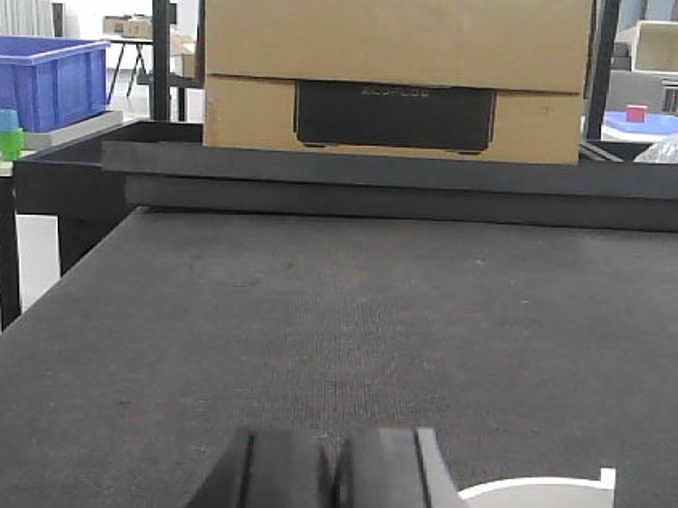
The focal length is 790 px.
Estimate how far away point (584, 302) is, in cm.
70.9
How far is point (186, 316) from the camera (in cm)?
63.8
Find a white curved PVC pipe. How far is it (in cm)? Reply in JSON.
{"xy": [540, 500], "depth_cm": 38.6}
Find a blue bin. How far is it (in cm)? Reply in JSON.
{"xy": [50, 79], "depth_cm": 152.1}
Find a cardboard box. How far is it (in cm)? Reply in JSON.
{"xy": [334, 60], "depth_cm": 92.9}
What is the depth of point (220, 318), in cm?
63.6
